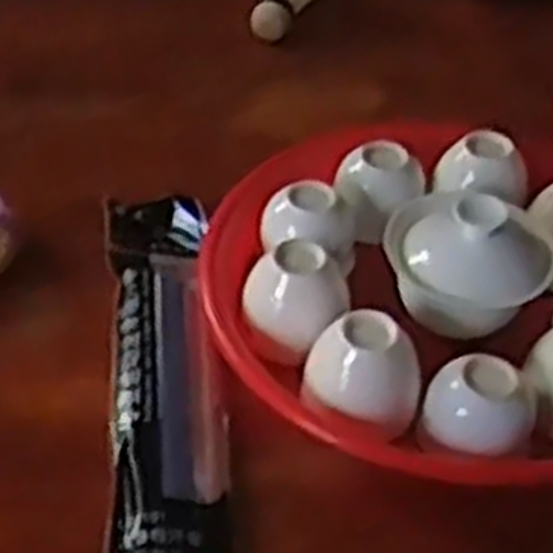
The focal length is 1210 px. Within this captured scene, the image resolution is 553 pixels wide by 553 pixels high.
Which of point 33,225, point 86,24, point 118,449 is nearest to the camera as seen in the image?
point 118,449

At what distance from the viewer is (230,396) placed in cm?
57.7

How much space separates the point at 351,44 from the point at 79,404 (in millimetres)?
365

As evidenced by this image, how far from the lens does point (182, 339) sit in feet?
1.975

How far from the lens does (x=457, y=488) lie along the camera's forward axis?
0.546 m

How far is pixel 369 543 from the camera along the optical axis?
532 millimetres

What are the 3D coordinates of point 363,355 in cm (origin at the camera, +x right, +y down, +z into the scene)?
(4.0, 3.7, 56.2)

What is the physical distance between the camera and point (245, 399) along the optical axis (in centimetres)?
57.3

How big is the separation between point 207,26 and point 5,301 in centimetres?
28.7

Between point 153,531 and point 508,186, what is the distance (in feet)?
0.922

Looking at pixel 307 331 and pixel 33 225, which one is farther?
pixel 33 225

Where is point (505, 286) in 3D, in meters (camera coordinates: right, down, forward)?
(0.110, 0.005, 0.598)

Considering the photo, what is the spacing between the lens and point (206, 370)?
58.8cm

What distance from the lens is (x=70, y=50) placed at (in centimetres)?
81.0

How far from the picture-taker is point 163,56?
802 millimetres

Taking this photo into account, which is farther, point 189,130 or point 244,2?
point 244,2

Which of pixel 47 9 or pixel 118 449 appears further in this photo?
pixel 47 9

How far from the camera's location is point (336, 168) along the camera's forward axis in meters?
0.681

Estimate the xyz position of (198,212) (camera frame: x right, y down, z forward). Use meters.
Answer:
(-0.043, -0.036, 0.670)

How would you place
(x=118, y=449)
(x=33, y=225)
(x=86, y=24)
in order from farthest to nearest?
(x=86, y=24) > (x=33, y=225) > (x=118, y=449)

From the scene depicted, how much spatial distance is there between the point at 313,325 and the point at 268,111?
21.6cm

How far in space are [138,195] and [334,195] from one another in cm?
11.2

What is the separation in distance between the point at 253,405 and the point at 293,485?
0.045 m
